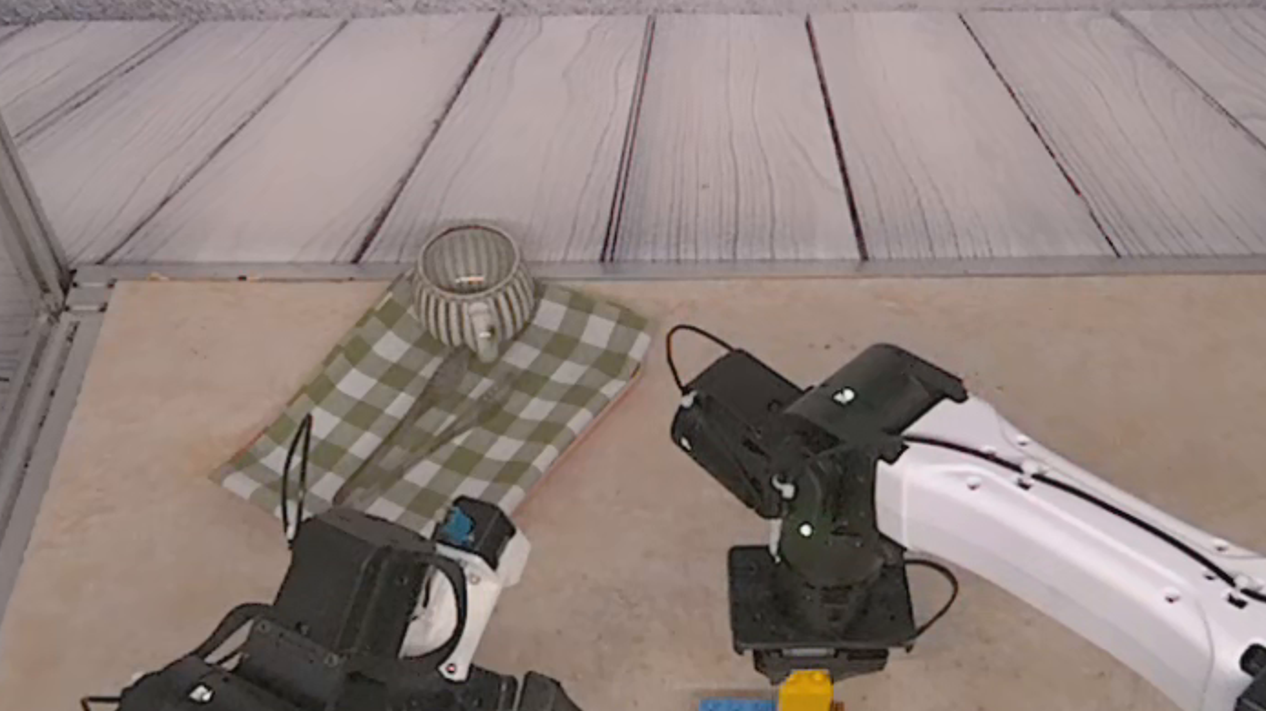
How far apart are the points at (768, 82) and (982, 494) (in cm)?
61.9
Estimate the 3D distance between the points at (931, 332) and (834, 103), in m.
0.216
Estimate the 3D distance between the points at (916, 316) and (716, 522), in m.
0.286
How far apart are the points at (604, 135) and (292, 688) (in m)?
0.663
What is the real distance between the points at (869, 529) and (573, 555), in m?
0.452
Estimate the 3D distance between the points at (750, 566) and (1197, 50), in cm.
62.7
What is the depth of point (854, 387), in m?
0.640
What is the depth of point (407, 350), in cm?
116.6
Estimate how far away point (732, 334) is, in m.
1.200
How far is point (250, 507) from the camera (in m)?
1.055
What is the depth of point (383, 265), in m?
1.266
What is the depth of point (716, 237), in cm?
125.6
